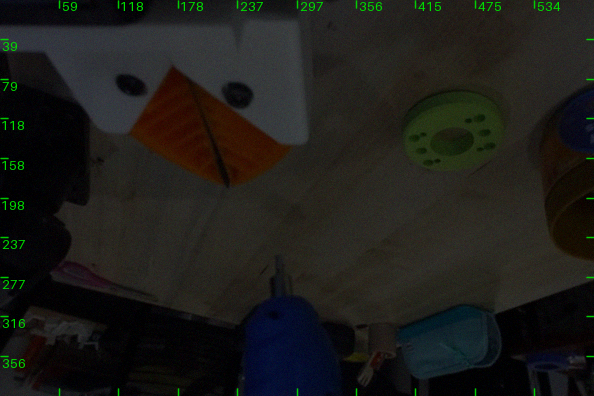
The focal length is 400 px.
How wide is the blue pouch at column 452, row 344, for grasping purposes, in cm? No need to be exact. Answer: Approximately 11 centimeters.
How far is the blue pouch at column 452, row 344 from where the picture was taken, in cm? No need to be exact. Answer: Maybe 72 centimeters.
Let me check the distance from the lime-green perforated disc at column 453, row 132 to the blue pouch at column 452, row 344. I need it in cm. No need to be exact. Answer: That's roughly 48 centimeters.
